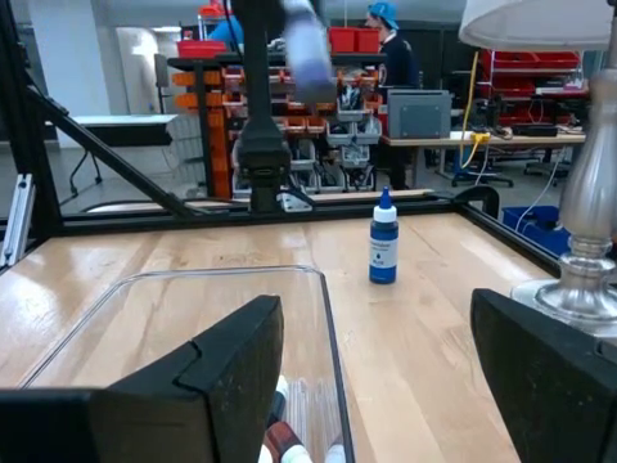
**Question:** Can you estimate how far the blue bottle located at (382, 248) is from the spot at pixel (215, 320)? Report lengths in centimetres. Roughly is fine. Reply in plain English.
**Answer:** It comes to 20 cm.

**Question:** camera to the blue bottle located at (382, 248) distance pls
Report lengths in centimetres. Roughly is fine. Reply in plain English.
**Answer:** I'd say 47 cm.

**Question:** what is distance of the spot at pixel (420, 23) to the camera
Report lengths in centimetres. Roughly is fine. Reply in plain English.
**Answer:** 360 cm or so.

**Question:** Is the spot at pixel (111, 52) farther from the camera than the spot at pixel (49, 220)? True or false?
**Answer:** True.

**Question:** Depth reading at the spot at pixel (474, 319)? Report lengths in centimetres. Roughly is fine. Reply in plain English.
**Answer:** I'd estimate 10 cm.

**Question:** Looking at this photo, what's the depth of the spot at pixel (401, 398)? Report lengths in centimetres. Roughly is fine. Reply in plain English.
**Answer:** Roughly 31 cm from the viewpoint.

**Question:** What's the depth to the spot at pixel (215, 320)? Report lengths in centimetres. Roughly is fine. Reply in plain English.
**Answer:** It's 43 cm away.

